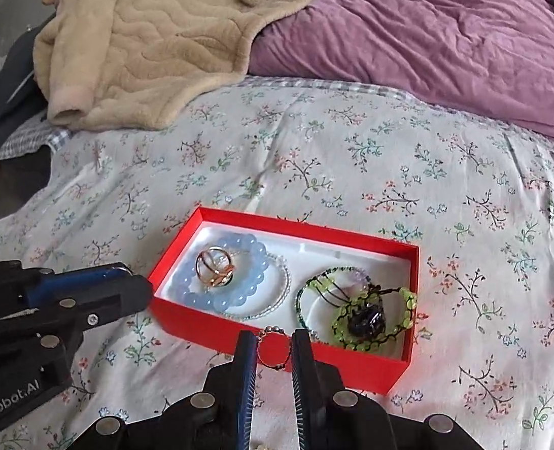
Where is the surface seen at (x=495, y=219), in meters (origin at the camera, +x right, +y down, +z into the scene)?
(0.240, -0.013, 0.283)

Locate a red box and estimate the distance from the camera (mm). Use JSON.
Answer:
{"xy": [203, 323], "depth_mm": 194}

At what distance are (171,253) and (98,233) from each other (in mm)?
166

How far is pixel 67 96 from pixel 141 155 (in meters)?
0.323

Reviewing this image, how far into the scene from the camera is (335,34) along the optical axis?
528 mm

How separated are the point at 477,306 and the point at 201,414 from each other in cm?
24.4

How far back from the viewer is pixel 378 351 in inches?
6.79

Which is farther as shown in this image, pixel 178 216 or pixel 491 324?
pixel 178 216

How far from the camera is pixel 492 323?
0.206 m

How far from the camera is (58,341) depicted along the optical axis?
0.079 m

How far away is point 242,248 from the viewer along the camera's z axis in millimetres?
240

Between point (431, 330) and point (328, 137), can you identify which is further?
point (328, 137)

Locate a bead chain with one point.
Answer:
(273,349)

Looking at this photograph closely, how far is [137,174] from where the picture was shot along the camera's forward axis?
0.425 meters

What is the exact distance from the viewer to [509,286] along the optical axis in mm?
225

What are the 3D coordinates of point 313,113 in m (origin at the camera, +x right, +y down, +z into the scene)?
(0.050, -0.154, 0.411)

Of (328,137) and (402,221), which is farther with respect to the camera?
(328,137)

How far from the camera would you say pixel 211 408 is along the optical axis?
69mm

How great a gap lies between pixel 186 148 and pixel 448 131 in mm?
369

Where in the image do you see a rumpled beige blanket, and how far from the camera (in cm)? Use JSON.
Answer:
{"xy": [152, 39], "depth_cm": 62.9}

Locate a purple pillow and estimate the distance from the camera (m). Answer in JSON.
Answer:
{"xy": [437, 35], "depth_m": 0.463}
